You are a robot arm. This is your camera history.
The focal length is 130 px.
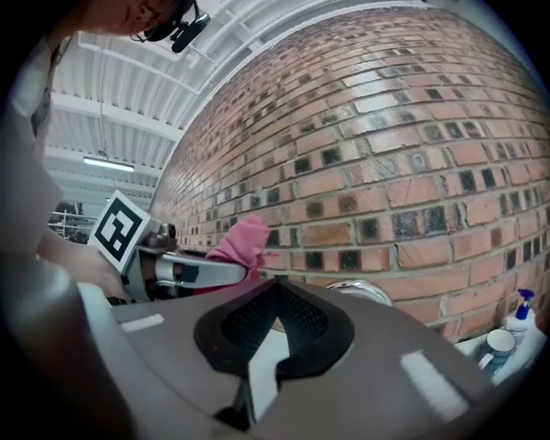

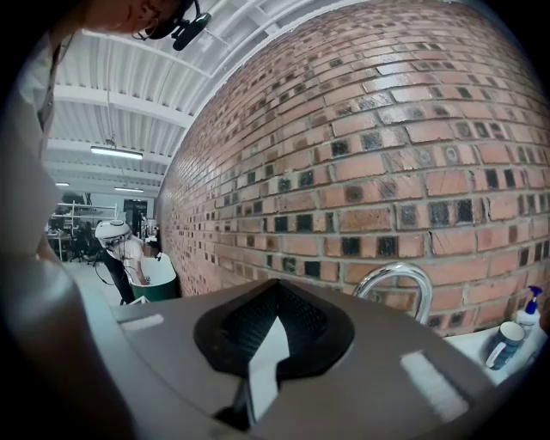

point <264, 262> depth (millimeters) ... 431
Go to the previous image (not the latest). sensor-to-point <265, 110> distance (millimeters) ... 432
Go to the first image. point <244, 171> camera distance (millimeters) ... 459
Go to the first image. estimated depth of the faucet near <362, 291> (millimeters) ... 156
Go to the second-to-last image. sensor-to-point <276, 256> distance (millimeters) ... 349
